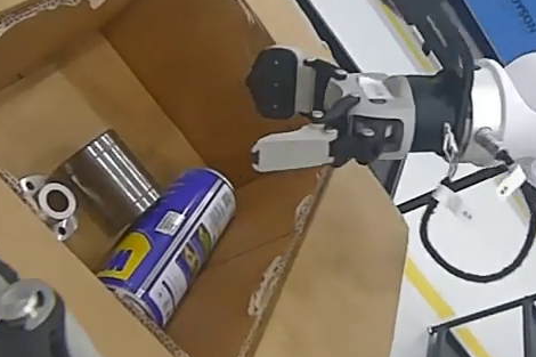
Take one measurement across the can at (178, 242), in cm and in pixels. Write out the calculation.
Actual size ~ 6.3 cm
Edge pixels: (139, 217), (205, 260)
Size in pixels = sqrt((205 - 139)**2 + (260 - 217)**2) = 79 px
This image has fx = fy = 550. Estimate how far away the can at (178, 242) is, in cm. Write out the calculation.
Depth = focal length * actual size / size in pixels = 550 * 6.3 / 79 = 43.9 cm
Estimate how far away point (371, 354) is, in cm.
41.6
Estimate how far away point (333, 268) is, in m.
0.427
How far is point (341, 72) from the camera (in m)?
0.394
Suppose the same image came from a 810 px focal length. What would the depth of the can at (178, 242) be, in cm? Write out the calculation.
Depth = focal length * actual size / size in pixels = 810 * 6.3 / 79 = 64.6 cm
